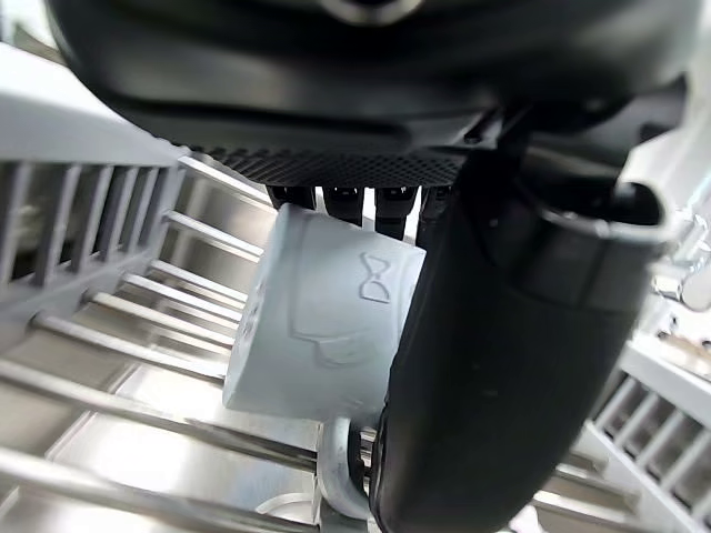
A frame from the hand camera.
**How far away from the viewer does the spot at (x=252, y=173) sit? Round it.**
8cm

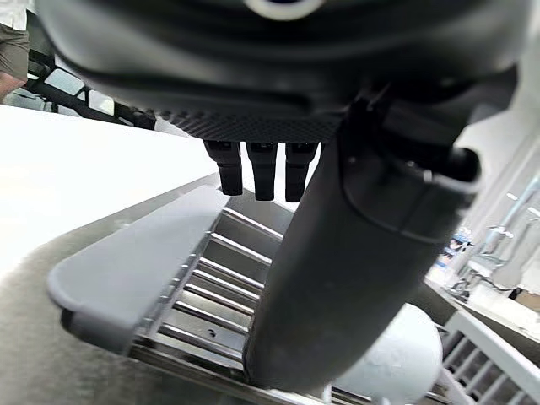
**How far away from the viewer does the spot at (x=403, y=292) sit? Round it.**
6cm

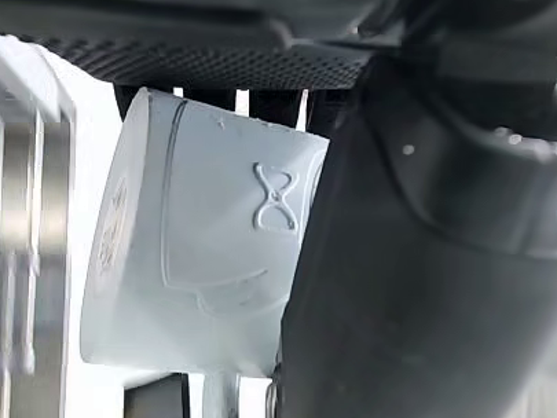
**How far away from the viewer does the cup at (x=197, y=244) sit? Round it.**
8cm

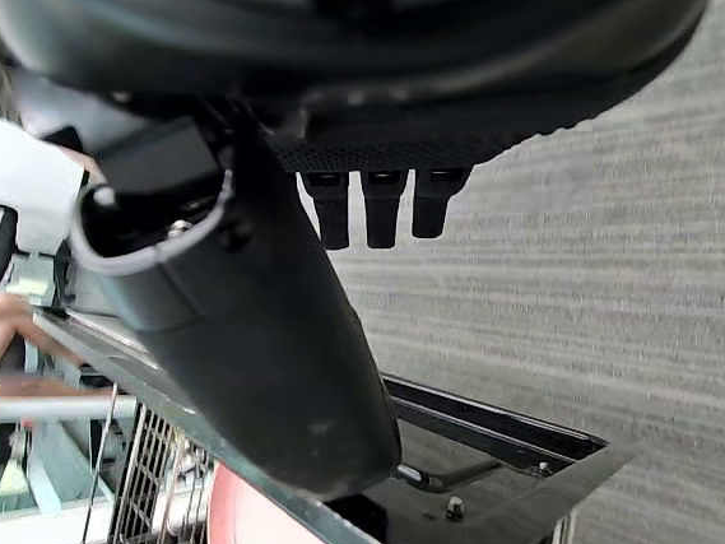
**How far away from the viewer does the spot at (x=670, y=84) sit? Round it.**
59cm

